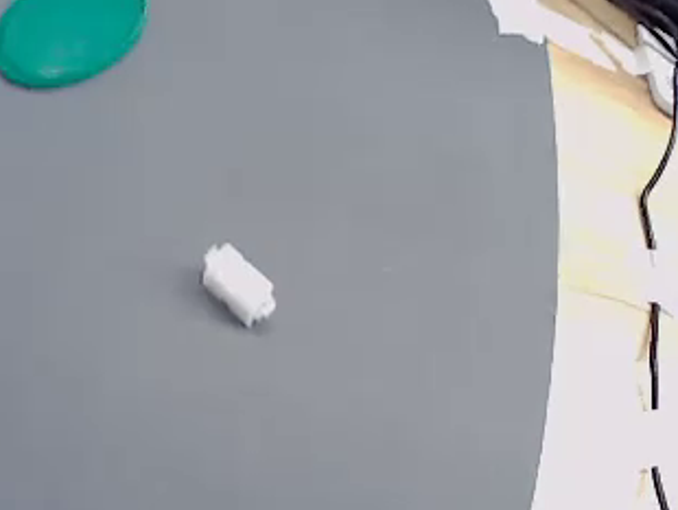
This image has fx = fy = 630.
Question: Estimate the distance between the camera and the spot at column 123, row 296. Give it in centimeters. Tell me briefly.
Answer: 22.1 cm, roughly.

Question: Identify the one closer to the camera: the green lid at column 68, row 27 or the spot at column 635, row 198. Tell me briefly.
Answer: the green lid at column 68, row 27

Question: Is the spot at column 377, row 265 nearer to the camera than the spot at column 101, row 360, or the other way round? Answer in a sentence.
Answer: The spot at column 101, row 360 is in front.

Question: Compute the norm of the vector from the green lid at column 68, row 27 to the white terminal at column 241, row 287. Give it in centimeters. Answer in a sentence.
Answer: The distance is about 16.6 cm.

